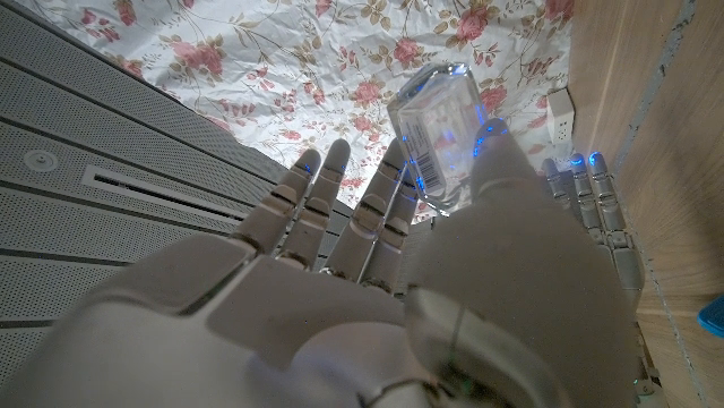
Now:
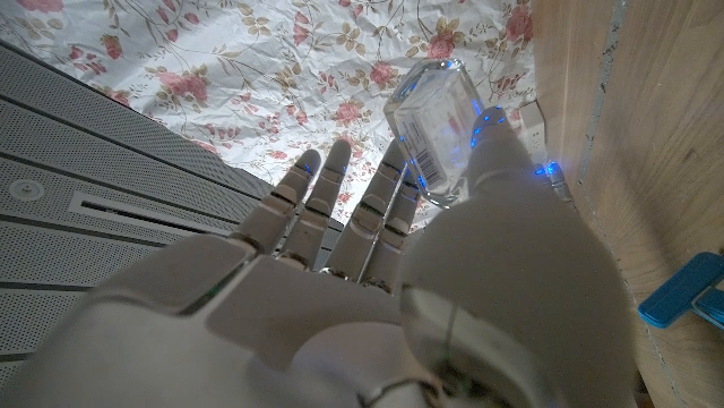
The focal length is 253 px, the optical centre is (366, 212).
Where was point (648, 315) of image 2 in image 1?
[711, 323]
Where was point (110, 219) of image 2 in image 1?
[123, 194]
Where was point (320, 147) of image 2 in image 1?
[336, 129]
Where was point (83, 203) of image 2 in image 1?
[96, 177]
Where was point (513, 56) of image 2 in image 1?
[548, 36]
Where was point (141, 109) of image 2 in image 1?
[155, 81]
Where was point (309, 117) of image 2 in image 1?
[326, 96]
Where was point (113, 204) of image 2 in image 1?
[126, 179]
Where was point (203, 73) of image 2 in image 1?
[218, 44]
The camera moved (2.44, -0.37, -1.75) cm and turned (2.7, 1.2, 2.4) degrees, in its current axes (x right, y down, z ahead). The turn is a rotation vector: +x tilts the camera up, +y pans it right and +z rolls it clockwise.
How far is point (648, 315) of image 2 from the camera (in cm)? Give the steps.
Same point in image 1: (711, 323)
Lens distortion: small, but non-square pixels can throw off triangulation
Estimated depth ≈ 21.2 cm
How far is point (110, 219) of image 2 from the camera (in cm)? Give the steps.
Same point in image 1: (123, 194)
Lens distortion: small
Corrected for the turn = (123, 194) rotated by (-2.7, -1.2, -2.4) degrees = (113, 216)
Disparity in x = 113 - 110 = 3 px, too small to triangulate
Estimated depth ≈ 108.1 cm
